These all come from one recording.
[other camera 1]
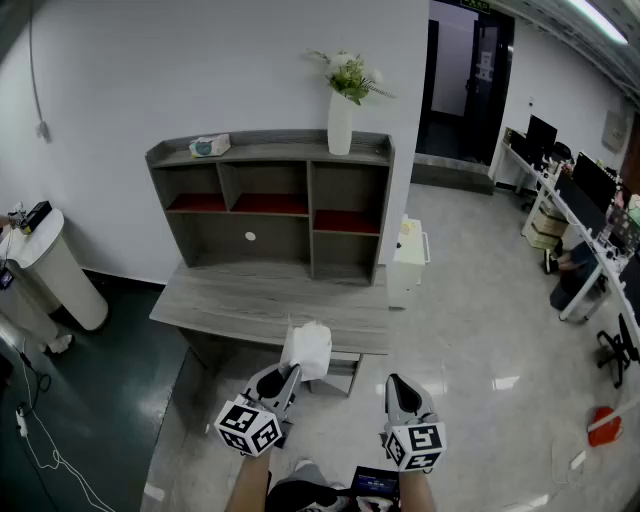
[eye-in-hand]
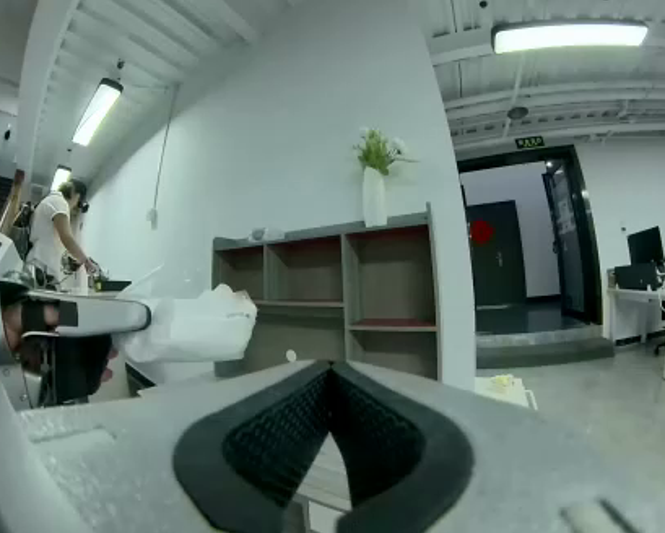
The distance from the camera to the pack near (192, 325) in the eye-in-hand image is 20.9 centimeters.
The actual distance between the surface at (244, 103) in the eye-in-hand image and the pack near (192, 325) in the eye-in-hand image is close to 142.8 centimeters.
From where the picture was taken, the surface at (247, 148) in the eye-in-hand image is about 112.6 centimeters away.
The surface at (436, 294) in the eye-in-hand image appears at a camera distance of 58.5 centimeters.
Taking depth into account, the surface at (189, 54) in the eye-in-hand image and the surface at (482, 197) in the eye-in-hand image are 423.1 centimeters apart.
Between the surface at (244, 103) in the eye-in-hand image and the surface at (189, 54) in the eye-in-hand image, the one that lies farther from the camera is the surface at (189, 54) in the eye-in-hand image.
